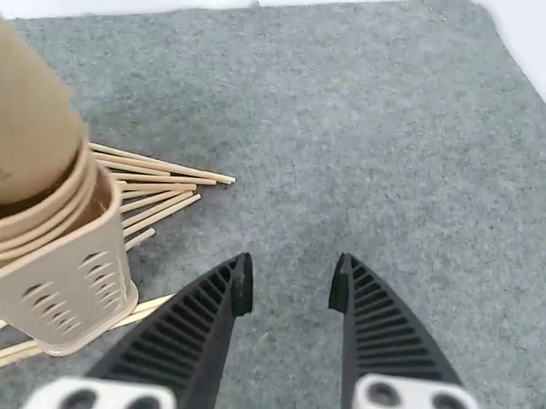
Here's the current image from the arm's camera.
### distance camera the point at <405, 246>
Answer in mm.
344 mm.

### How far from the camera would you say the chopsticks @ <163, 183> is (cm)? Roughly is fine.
35 cm.

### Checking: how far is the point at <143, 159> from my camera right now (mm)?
355 mm.

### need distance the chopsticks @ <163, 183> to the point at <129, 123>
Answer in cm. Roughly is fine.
8 cm.

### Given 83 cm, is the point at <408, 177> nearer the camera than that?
Yes.

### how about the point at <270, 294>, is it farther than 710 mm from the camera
No.

